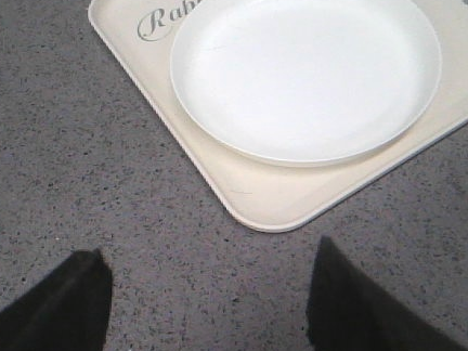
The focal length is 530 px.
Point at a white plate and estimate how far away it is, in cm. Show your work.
Position in the image: (303, 66)
Edge pixels: (171, 66), (440, 66)
Size in pixels = 440 - 171 = 269 px
True size ~ 18.1 cm
Depth = focal length * true size / size in pixels = 530 * 18.1 / 269 = 35.7 cm
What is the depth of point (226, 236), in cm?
32.1
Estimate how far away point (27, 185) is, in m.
0.358
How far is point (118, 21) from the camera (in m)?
0.434
